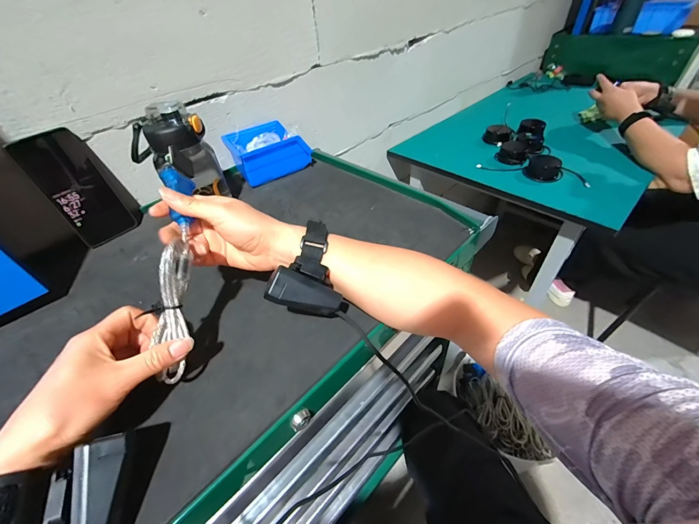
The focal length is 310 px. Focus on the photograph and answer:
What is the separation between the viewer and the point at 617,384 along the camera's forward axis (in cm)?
20.3

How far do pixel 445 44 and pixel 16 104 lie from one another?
39.42 inches

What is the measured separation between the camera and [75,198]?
450 mm

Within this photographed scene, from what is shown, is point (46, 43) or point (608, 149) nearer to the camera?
point (46, 43)

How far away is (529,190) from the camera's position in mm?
734

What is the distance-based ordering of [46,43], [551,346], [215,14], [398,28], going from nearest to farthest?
[551,346], [46,43], [215,14], [398,28]

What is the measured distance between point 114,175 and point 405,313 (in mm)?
509

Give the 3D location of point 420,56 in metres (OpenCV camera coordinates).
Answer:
(0.203, -0.586, 0.873)

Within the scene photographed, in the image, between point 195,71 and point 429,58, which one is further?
point 429,58

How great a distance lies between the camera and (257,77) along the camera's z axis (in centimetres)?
58.1

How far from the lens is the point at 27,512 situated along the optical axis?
0.19 metres

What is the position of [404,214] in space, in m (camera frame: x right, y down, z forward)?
(0.085, -0.074, 0.473)

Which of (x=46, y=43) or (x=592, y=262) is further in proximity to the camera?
(x=592, y=262)

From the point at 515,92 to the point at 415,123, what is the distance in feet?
1.93

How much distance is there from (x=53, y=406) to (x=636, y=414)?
383mm

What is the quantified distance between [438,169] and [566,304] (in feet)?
3.27

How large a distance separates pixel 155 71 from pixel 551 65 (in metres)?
1.59

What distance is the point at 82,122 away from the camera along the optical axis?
1.439 feet

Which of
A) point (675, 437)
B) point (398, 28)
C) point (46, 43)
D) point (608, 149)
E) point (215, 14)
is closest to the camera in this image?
point (675, 437)

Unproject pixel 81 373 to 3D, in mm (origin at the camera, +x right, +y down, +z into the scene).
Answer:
(-203, 84, 231)

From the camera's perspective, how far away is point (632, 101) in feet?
2.68

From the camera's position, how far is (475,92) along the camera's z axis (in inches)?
44.85

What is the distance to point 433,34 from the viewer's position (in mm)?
866
